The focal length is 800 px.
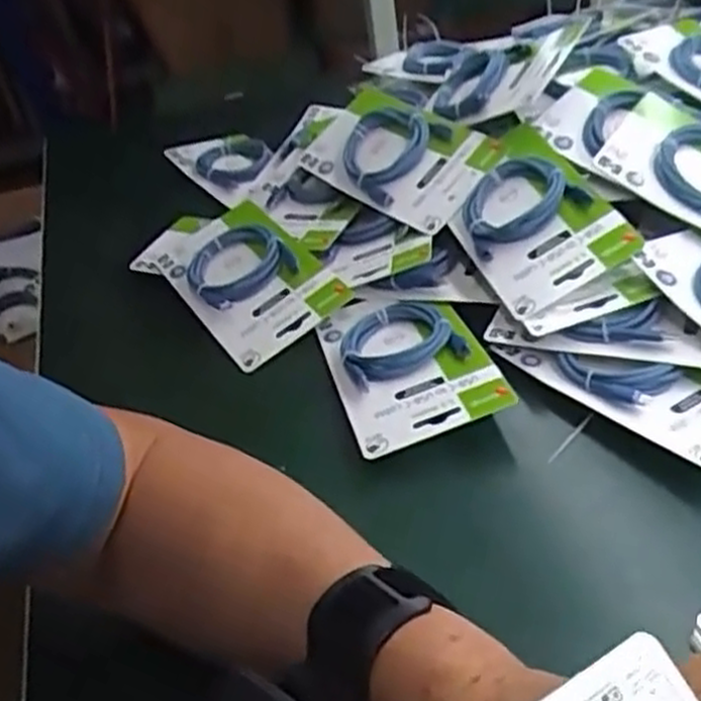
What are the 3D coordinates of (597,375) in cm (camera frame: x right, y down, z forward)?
(15.7, 1.6, 49.6)

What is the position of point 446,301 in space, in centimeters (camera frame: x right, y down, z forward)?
(7.3, -3.7, 59.7)

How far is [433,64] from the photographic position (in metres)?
0.857

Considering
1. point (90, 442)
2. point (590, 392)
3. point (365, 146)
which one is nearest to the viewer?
point (90, 442)

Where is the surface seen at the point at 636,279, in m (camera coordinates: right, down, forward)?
(0.192, -0.048, 0.522)

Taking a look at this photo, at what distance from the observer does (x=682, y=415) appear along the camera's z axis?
460 mm

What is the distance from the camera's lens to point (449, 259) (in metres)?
0.623

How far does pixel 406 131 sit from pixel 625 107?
18.4 cm

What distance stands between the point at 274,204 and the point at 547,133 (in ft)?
0.874

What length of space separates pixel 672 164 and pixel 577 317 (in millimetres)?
141

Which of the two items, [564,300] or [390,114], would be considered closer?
[564,300]

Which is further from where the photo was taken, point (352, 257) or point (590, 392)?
point (352, 257)

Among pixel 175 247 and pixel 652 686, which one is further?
pixel 175 247

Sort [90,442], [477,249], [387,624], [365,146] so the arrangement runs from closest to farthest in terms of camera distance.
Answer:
[387,624] < [90,442] < [477,249] < [365,146]

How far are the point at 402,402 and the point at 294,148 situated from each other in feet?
1.391

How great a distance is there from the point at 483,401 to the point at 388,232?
0.218 metres

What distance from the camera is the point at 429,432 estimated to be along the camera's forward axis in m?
0.481

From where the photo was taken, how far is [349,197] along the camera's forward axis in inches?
27.24

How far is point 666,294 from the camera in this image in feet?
1.677

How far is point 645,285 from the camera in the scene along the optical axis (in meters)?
0.517

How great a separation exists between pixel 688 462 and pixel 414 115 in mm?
392

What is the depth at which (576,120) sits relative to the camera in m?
0.635

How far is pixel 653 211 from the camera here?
21.96 inches
